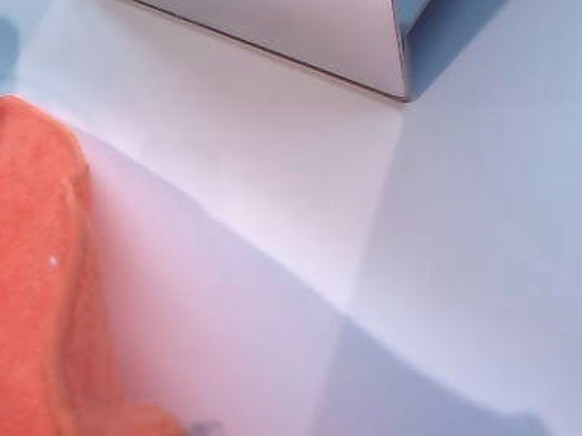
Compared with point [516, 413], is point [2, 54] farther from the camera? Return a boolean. true
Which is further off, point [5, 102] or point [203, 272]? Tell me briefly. Point [5, 102].
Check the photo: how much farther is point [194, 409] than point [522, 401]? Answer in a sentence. It's 3.4cm farther away.
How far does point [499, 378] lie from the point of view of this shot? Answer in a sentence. It's roughly 21.5cm from the lens.
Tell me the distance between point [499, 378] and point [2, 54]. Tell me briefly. 27.5cm
